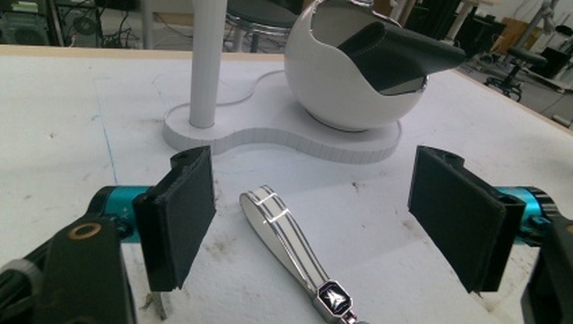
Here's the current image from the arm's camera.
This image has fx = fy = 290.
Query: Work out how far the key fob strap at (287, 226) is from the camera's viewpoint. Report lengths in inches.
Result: 6.9 inches
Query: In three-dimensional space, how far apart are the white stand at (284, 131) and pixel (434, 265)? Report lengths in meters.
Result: 0.156 meters
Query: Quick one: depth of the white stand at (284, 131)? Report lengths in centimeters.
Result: 26.3 centimeters
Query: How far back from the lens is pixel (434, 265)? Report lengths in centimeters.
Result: 20.2 centimeters
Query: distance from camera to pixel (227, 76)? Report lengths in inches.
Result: 13.6 inches
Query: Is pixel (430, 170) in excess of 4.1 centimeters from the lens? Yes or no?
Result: Yes
